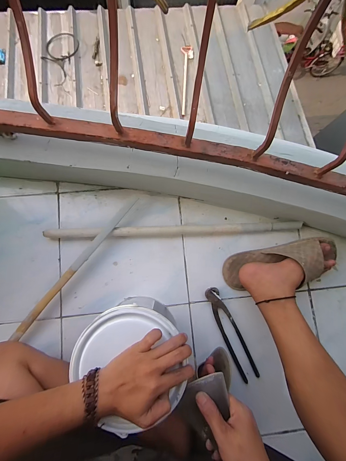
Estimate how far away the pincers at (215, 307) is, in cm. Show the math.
Edges: (205, 290), (247, 381)
Real size ≈ 23.8 cm
Size in pixels = √((247 - 205)² + (381 - 290)²) = 100 px
Focal length ≈ 230 px
Distance from the camera = focal length · real size / size in pixels = 230 · 23.8 / 100 = 54.7 cm
